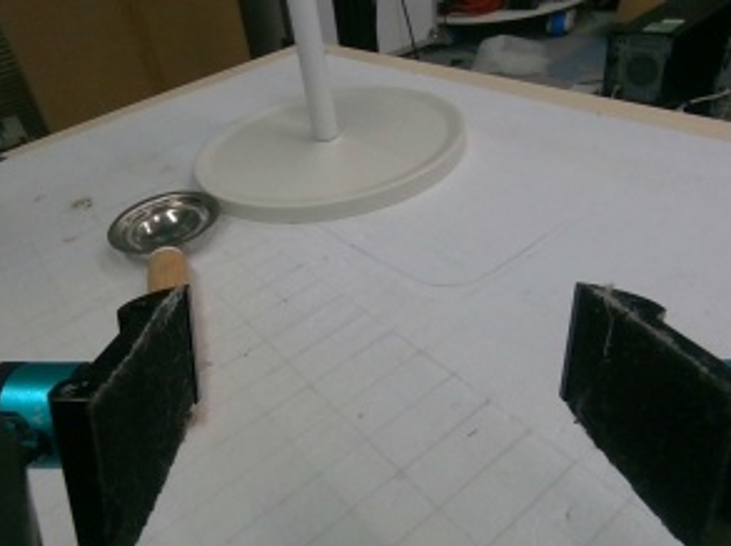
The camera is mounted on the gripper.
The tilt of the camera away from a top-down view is 54 deg.
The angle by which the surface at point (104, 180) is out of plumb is 90 deg.
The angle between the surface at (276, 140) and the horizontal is 0 deg.
